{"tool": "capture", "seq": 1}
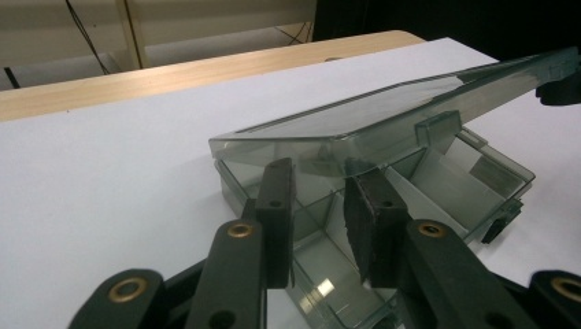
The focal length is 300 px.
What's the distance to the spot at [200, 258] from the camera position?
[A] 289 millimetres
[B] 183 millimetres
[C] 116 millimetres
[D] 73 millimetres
[B]
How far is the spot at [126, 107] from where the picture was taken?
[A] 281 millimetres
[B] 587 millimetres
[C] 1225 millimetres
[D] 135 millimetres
[A]
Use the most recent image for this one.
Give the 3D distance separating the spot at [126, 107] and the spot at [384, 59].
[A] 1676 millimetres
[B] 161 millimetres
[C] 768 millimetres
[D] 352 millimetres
[D]
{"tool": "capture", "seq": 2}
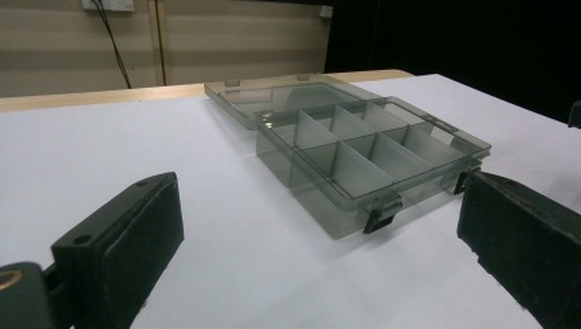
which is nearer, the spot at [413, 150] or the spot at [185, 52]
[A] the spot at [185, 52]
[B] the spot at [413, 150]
[B]
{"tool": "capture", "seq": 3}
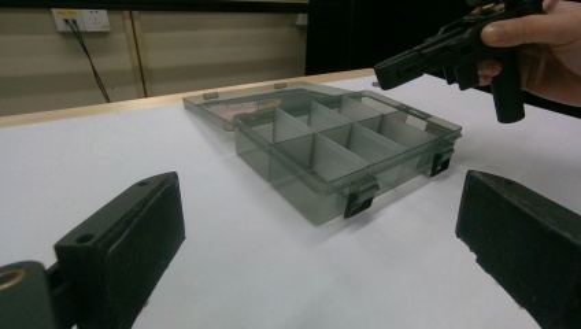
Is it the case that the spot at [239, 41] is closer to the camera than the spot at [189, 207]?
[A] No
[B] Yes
[A]
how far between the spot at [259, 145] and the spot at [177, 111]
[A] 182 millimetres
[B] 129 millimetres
[A]
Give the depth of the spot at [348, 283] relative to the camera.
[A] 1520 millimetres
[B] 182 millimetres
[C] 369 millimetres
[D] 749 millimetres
[B]
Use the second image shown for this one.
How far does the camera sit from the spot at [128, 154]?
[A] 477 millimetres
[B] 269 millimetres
[B]
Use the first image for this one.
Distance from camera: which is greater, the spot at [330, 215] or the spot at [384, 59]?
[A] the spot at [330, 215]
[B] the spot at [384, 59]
[B]
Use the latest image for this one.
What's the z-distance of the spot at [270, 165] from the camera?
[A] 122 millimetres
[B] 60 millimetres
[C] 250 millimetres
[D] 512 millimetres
[C]
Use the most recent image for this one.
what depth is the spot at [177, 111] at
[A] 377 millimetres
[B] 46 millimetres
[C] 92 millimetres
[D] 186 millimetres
[A]
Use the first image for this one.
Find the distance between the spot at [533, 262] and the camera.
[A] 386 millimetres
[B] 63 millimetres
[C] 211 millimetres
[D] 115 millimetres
[C]
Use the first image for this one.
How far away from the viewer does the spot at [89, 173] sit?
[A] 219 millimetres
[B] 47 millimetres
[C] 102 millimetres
[A]
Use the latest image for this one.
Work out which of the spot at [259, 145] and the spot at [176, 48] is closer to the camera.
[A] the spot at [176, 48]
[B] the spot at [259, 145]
[B]
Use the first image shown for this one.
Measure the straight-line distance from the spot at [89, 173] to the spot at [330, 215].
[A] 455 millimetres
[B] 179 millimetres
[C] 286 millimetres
[B]
